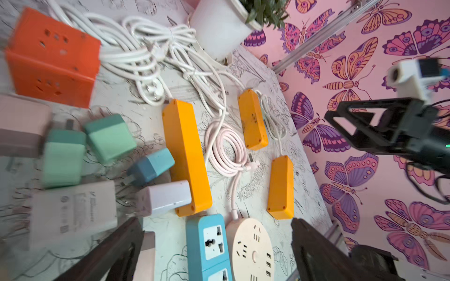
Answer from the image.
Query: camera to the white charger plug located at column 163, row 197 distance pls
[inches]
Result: 6.8 in
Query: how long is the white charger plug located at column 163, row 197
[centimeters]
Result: 6.3 cm
